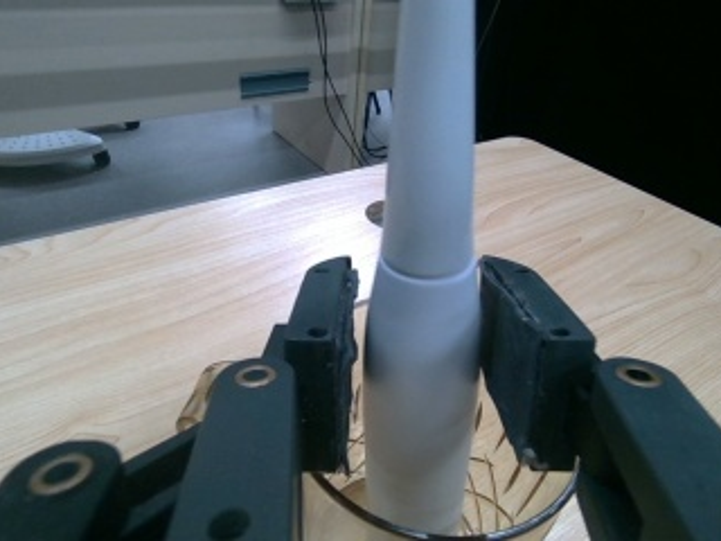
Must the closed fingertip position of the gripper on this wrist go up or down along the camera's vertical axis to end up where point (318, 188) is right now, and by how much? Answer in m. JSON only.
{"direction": "up", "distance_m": 0.078}

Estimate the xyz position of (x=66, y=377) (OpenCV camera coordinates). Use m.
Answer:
(-0.146, 0.053, 0.242)

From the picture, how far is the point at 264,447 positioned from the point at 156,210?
4.919ft

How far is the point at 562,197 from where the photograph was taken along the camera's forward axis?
1.468 feet

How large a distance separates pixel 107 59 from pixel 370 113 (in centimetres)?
76.4

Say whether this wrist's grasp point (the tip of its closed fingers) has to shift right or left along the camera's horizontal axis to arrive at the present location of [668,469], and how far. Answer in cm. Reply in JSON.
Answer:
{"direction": "right", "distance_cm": 2.2}

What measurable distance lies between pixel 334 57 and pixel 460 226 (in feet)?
4.732

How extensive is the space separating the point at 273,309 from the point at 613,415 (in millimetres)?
247

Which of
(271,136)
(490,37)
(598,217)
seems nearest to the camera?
(598,217)

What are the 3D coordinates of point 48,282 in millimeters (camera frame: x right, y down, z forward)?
(-189, 8, 297)

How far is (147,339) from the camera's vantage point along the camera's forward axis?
0.878ft

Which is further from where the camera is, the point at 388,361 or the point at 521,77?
the point at 521,77

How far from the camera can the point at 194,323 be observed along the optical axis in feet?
0.918

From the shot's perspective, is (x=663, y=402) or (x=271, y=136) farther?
(x=271, y=136)

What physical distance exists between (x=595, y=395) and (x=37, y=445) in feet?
0.765

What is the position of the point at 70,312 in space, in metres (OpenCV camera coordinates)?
(-0.165, 0.024, 0.279)

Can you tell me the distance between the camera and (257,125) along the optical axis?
79.02 inches

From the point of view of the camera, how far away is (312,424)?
7.9cm

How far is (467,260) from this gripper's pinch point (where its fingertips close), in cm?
3.0

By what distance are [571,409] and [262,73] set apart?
137.9 cm

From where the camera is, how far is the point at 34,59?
1.020 m

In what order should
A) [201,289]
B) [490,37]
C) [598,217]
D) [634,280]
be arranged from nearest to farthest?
[201,289]
[634,280]
[598,217]
[490,37]

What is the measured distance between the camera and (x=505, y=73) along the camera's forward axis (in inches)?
50.42

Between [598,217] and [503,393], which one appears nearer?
[503,393]

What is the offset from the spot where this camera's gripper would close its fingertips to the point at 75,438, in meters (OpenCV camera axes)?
(-0.137, 0.067, 0.103)

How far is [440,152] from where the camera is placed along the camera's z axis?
0.077m

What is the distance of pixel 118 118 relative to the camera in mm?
1171
